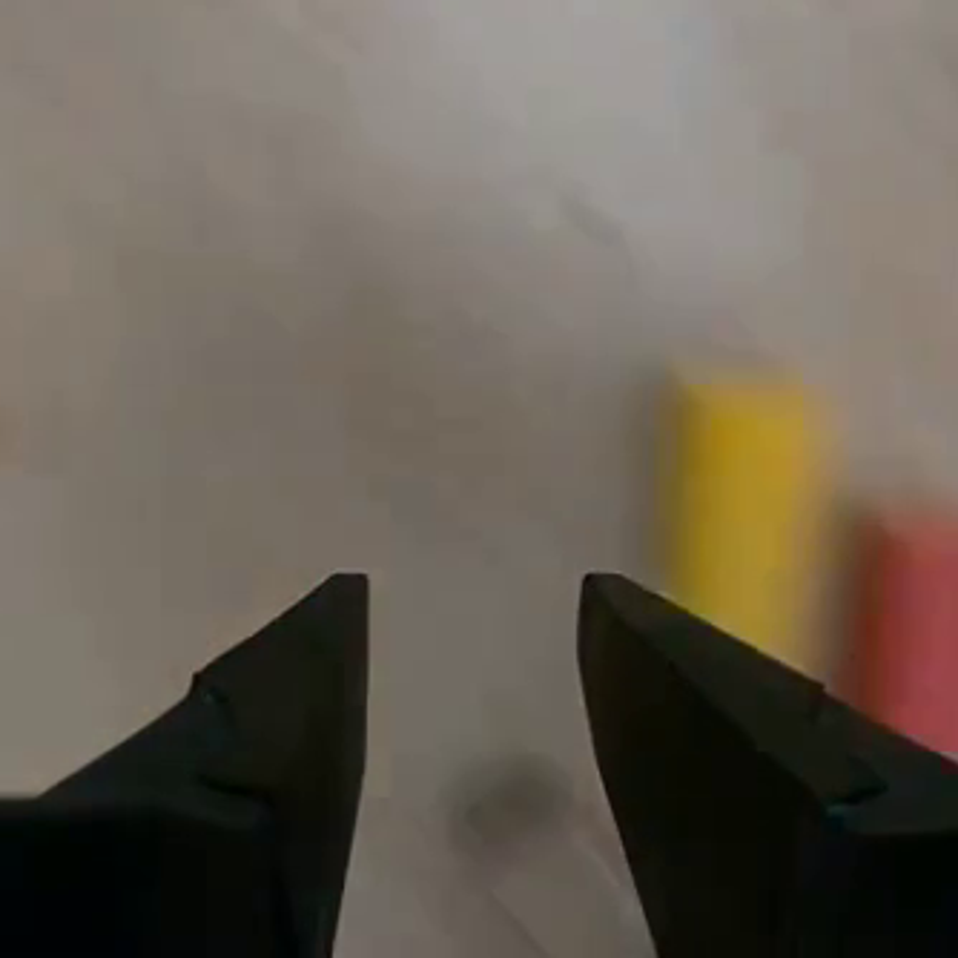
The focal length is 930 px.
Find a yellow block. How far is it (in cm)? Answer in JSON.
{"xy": [744, 511], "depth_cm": 17.3}
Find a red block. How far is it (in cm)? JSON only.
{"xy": [942, 632], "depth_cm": 17.9}
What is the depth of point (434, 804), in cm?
19.6
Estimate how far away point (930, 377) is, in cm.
17.6
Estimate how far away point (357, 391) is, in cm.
18.1
